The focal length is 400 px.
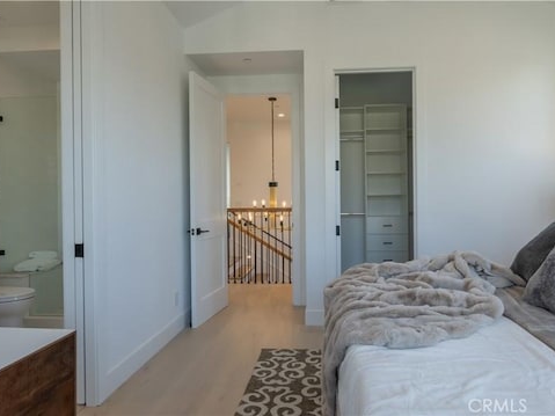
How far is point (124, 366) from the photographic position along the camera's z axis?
2577mm

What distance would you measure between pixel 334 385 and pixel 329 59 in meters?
3.01

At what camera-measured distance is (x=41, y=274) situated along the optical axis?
387 centimetres

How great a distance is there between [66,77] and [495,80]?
3345mm

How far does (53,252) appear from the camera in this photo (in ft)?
13.1

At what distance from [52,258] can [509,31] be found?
186 inches

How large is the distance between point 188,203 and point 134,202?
1078 millimetres

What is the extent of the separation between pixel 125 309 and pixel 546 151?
362 centimetres

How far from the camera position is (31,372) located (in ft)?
3.96

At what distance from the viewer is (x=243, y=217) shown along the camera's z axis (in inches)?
279

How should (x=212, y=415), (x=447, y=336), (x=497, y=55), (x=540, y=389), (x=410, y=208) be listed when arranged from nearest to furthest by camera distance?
1. (x=540, y=389)
2. (x=447, y=336)
3. (x=212, y=415)
4. (x=497, y=55)
5. (x=410, y=208)

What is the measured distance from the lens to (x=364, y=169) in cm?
517

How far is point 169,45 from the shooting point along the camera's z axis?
3.48 meters

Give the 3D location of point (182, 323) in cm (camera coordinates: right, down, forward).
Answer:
(-85, 104, 362)

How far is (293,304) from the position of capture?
172 inches

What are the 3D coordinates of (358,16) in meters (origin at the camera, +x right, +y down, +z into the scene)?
(0.74, -1.74, 3.59)

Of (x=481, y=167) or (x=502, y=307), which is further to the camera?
(x=481, y=167)

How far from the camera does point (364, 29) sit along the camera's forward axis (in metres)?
3.58

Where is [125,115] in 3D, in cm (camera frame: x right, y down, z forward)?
(-100, -61, 268)

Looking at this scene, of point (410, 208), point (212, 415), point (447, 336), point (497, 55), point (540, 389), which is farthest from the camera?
point (410, 208)

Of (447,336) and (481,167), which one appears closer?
(447,336)

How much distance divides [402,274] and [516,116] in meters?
2.30

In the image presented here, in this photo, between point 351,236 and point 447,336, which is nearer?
point 447,336
